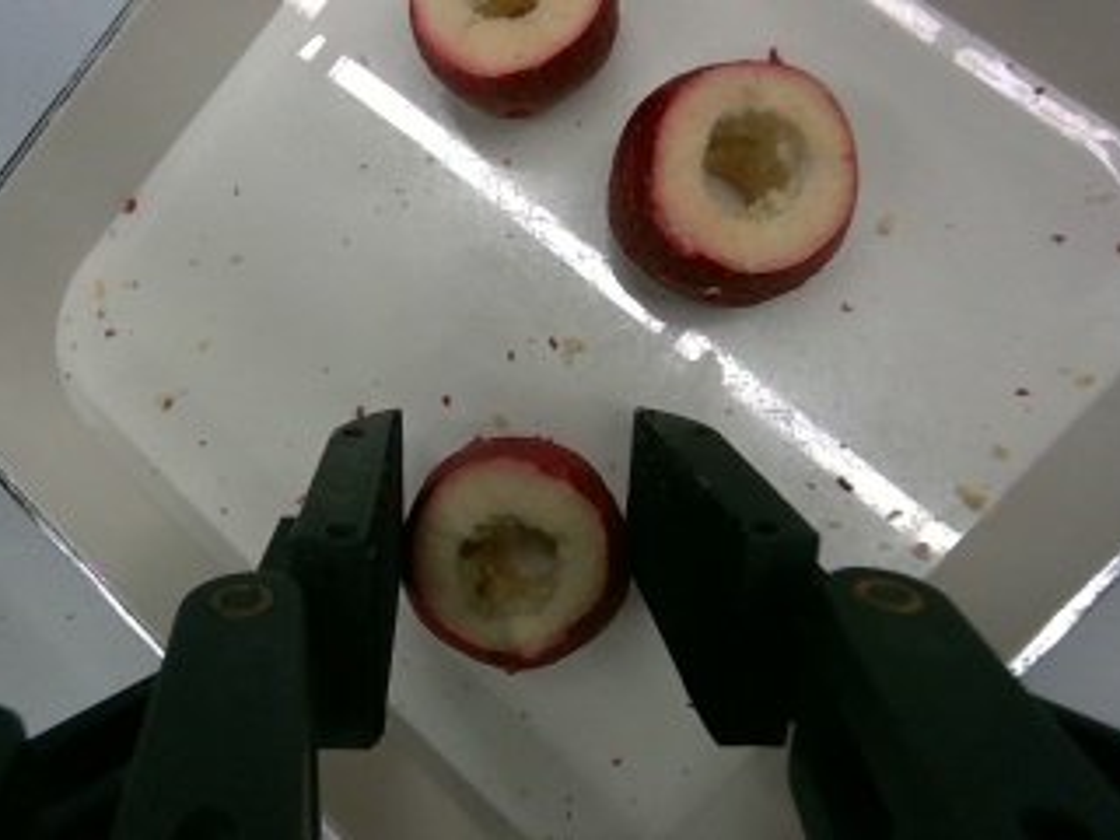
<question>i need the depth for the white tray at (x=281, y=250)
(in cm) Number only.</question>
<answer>12.6</answer>
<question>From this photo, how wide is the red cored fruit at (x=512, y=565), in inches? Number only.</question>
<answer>0.9</answer>
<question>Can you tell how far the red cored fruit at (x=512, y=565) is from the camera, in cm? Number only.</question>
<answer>8.9</answer>
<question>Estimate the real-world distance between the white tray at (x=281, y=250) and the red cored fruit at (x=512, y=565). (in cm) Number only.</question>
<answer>6.8</answer>
